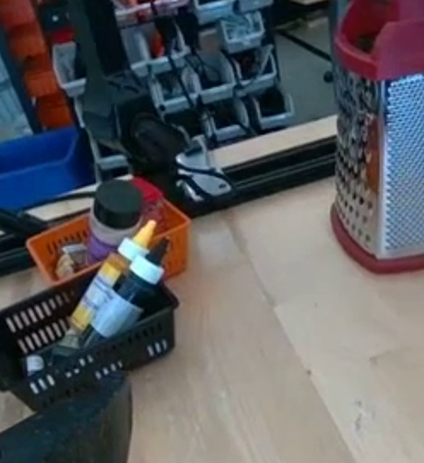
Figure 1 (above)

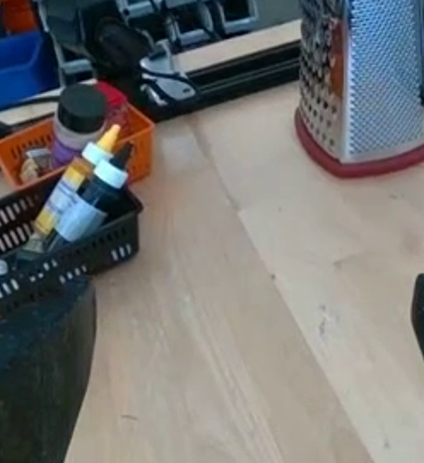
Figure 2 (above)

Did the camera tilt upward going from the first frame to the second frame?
no
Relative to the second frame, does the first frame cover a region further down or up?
up
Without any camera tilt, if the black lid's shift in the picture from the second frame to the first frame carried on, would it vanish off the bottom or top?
bottom
